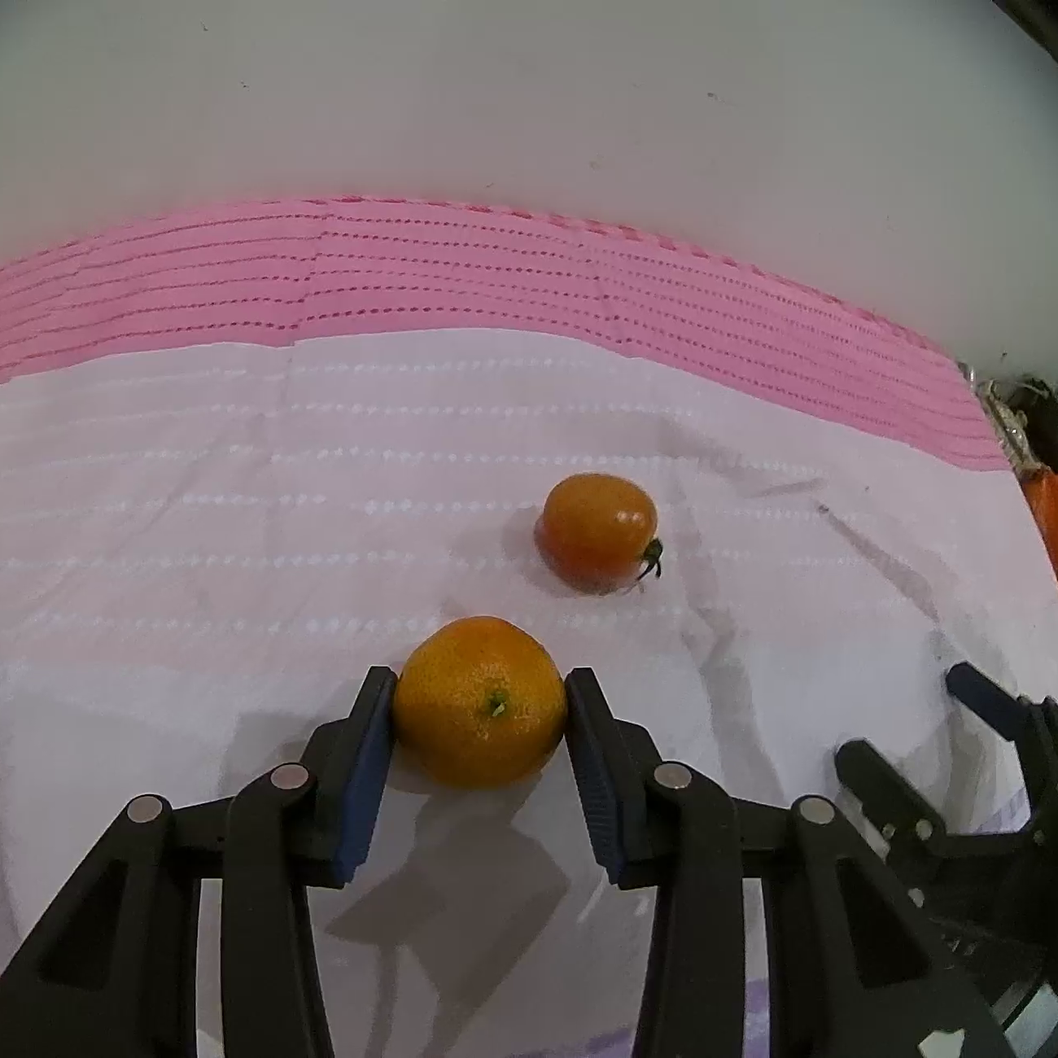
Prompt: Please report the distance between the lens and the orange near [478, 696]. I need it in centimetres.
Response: About 9.4 cm.

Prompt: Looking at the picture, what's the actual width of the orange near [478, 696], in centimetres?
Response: About 3.5 cm.

